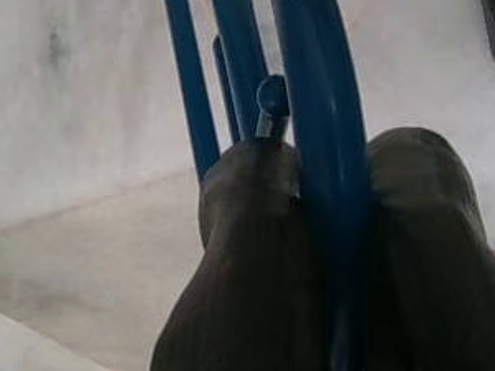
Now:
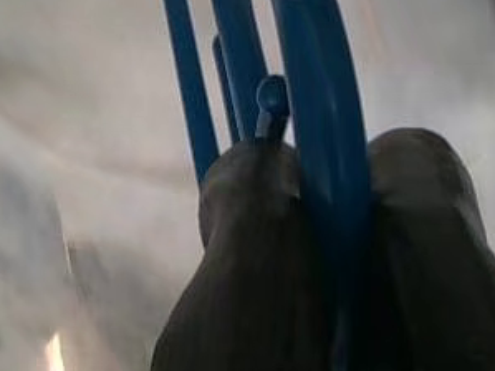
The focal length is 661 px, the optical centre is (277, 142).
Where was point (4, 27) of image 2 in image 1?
[45, 265]
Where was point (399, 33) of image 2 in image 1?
hidden
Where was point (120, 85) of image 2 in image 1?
[157, 308]
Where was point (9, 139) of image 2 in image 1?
[60, 357]
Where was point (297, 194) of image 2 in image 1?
on the gripper
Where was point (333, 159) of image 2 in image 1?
on the gripper
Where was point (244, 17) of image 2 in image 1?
on the gripper
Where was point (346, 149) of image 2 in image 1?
on the gripper
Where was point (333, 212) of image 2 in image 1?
on the gripper
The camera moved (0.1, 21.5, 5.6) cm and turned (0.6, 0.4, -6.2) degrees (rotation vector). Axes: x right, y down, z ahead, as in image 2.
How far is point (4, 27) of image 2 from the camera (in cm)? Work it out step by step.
Match in image 1: (45, 265)
Lens distortion: small
With the camera's turn undone = (45, 265) rotated by (-0.6, -0.4, 6.2) degrees = (27, 246)
Parallax in y = 246 - 27 = 219 px
Pixels from centre = 246 - 142 = 104 px
Depth = (focal length * move down - pixels from centre * move ahead) / parallax = (661 * 21.5 - 104 * 5.6) / 219 = (14211.5 - 582.4) / 219 = 13629.1 / 219 = 62.2 cm
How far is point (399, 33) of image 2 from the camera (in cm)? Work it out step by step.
Match in image 1: hidden, so can't triangulate
Estimated depth: about 56.8 cm
